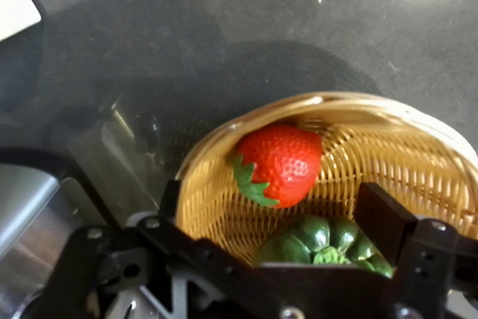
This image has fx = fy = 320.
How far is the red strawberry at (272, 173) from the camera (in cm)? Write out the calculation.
Real size ≈ 4.5 cm
Edge pixels: (263, 205), (287, 123)
Size in the image = √((287 - 263)² + (205 - 123)²) = 85 px
Depth = focal length · real size / size in the image = 320 · 4.5 / 85 = 16.9 cm
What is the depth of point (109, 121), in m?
0.211
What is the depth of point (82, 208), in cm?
21.1
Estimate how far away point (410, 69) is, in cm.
16.9
